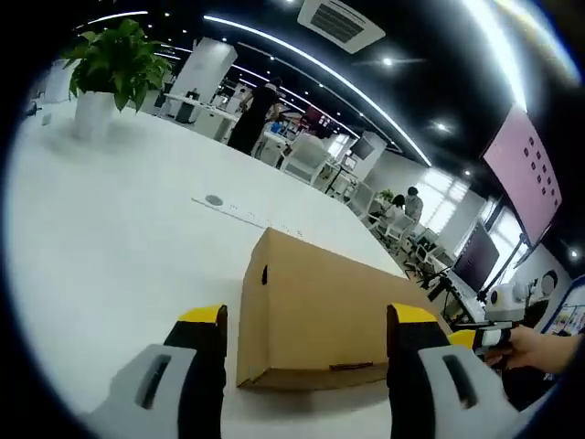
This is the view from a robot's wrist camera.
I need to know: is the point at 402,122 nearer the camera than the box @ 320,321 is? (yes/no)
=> No
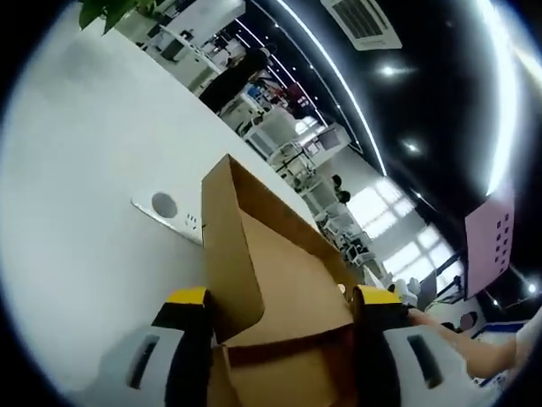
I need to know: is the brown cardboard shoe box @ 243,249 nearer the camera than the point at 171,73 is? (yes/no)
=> Yes
